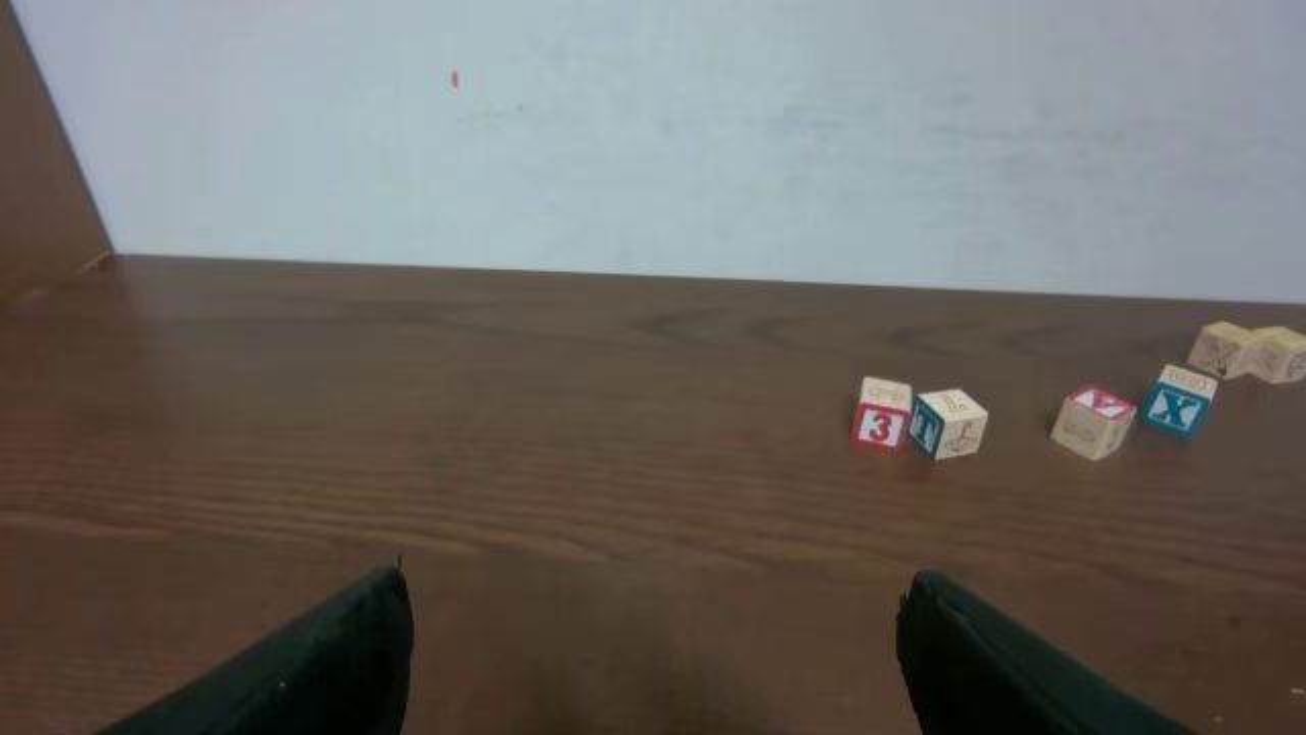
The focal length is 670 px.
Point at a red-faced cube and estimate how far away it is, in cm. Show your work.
Pixel: (886, 397)
Edges: (876, 445), (889, 383)
Span in pixels = √((889 - 876)² + (445 - 383)²) = 63 px
Actual span ≈ 3.8 cm
Distance = focal length · actual span / span in pixels = 670 · 3.8 / 63 = 40.4 cm
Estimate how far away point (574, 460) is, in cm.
38.8
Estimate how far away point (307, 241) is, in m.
0.624
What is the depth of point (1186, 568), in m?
0.325
